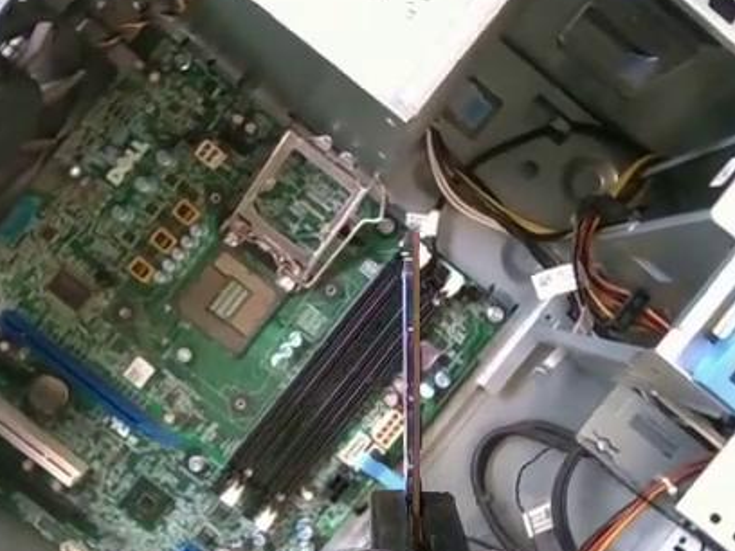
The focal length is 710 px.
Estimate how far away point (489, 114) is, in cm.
37.0
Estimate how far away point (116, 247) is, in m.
0.361
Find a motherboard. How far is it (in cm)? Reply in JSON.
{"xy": [155, 364], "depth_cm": 36.5}
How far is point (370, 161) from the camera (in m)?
0.316
